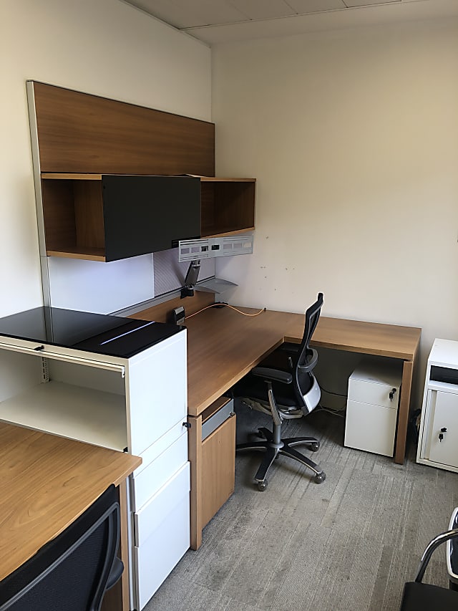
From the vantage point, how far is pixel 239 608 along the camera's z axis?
196 cm

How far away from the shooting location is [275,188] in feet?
11.5

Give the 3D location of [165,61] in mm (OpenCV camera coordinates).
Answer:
(-380, -1458, 2969)

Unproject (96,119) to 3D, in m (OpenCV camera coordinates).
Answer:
(-0.65, -0.91, 2.44)

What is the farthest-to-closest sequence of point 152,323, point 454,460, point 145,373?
point 454,460 > point 152,323 > point 145,373

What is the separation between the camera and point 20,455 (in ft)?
5.83

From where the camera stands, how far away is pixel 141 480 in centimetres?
184

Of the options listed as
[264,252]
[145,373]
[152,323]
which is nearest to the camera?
[145,373]

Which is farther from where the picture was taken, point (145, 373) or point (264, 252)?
point (264, 252)

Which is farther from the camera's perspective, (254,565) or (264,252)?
(264,252)

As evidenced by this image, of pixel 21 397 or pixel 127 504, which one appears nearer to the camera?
pixel 127 504

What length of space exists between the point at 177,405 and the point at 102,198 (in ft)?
3.01

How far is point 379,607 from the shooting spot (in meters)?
1.97

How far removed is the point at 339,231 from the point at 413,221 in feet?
1.55

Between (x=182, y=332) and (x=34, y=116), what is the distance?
1113 millimetres

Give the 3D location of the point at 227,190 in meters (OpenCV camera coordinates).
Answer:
(-0.01, -0.83, 3.58)

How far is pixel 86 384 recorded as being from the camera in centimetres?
231

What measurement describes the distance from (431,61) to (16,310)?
269 centimetres

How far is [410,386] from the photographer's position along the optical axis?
2.86 m

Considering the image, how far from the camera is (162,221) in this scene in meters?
2.44

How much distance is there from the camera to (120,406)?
7.00 feet

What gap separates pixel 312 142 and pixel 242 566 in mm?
2569

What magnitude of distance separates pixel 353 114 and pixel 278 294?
4.29ft
